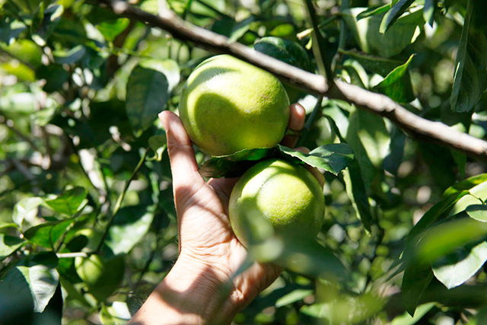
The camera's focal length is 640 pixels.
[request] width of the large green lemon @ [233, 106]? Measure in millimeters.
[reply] I'd estimate 76 millimeters.
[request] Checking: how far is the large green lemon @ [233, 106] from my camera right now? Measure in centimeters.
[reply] 49.8 centimeters or so.
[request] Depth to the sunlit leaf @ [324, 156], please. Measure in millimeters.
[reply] That's 457 millimeters.
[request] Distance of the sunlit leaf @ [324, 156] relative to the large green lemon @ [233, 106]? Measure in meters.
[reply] roughly 0.087 meters
